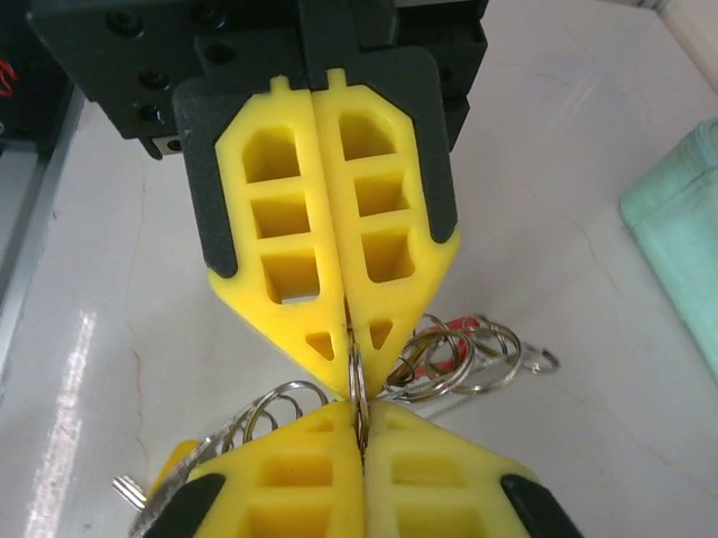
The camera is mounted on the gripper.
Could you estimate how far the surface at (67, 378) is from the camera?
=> 240 millimetres
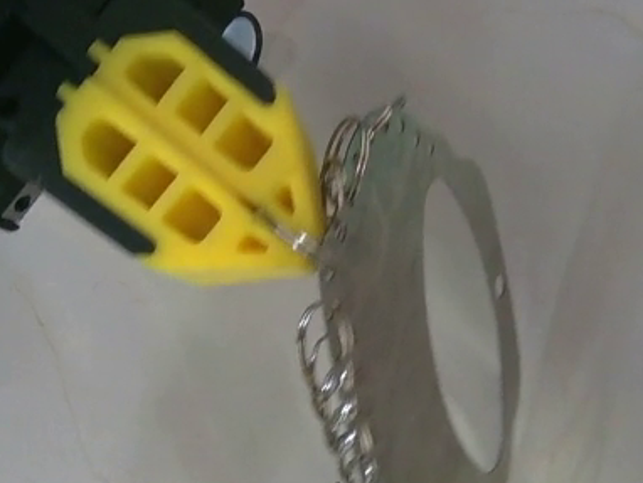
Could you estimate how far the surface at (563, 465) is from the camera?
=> 252 millimetres
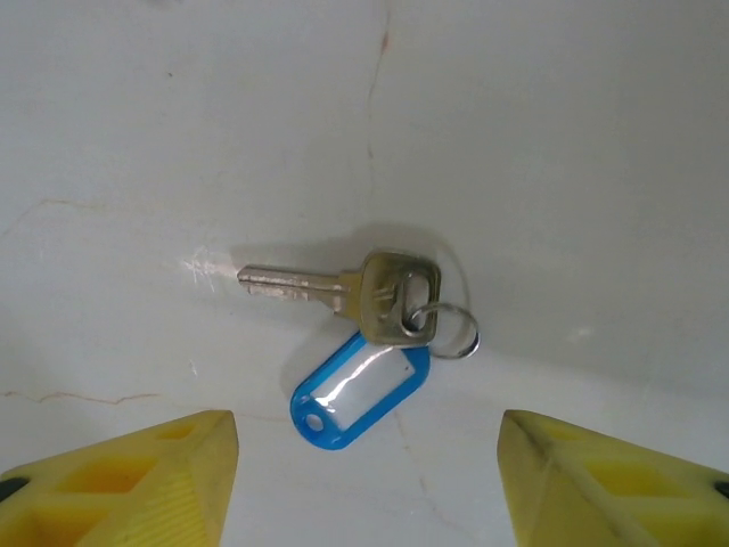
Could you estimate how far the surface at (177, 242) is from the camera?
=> 121 millimetres
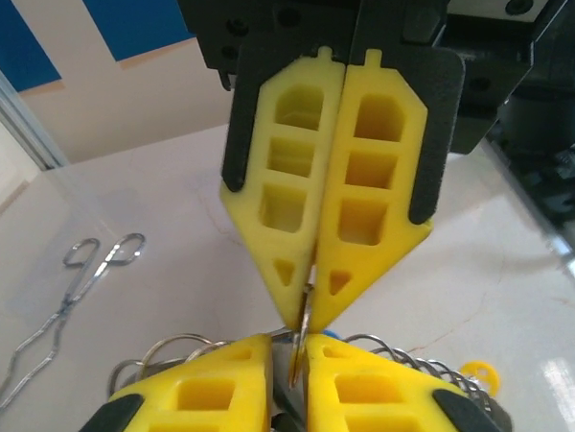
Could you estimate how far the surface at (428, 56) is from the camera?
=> 84 millimetres
